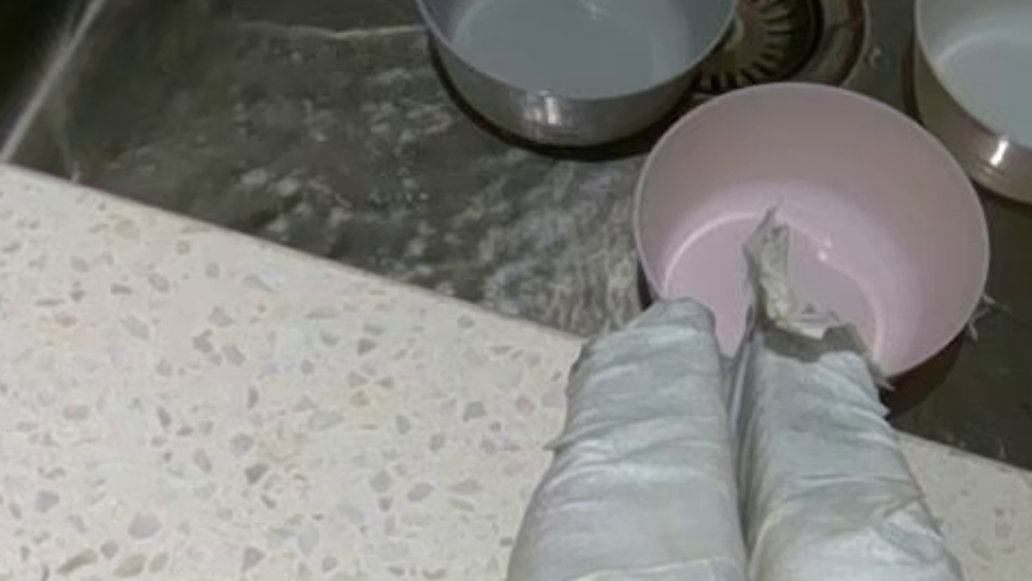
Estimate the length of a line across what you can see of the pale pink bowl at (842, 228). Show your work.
Actual size ≈ 12.7 cm
Opposite edges: (635, 198), (987, 250)
Apparent size = √((987 − 635)² + (250 − 198)²) = 356 px
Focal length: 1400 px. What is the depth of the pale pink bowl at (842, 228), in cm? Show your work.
Depth = focal length × actual size ÷ apparent size = 1400 × 12.7 ÷ 356 = 49.9 cm
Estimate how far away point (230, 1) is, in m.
0.569
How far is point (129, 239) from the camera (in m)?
0.239
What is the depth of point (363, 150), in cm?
54.2
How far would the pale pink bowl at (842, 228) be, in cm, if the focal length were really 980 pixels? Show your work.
Depth = focal length × actual size ÷ apparent size = 980 × 12.7 ÷ 356 = 35.0 cm
